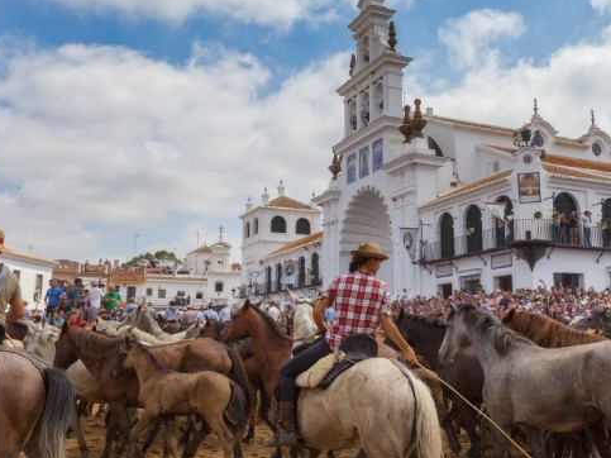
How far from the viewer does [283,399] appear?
19.9ft

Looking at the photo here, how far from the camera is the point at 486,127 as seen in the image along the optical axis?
123 feet

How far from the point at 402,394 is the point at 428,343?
15.7 feet

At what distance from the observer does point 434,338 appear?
32.0 ft

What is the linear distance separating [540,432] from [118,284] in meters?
65.1

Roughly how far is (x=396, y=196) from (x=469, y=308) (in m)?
27.3

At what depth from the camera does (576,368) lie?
5.96m

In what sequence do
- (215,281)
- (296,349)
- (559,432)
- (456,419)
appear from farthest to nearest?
(215,281) → (456,419) → (296,349) → (559,432)

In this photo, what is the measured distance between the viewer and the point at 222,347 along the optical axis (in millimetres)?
9660

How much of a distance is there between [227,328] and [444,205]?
23631mm

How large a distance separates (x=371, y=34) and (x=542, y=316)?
3423cm

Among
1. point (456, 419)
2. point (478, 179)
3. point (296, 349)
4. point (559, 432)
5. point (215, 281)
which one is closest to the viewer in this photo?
point (559, 432)

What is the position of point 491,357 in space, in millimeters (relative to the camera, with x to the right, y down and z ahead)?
(2027, 1400, 6908)

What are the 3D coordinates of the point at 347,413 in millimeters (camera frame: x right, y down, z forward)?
(364, 1573, 5560)

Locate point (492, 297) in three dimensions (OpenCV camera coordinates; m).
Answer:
(6.53, 2.41, 22.07)

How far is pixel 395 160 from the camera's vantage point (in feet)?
112

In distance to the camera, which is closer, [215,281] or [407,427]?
[407,427]

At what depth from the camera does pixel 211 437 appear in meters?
10.9

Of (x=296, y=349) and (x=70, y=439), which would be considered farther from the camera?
(x=70, y=439)

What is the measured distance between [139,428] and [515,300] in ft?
50.9

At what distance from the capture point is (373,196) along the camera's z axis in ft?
128

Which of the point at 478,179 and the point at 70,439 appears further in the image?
the point at 478,179

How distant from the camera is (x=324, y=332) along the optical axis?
6987mm
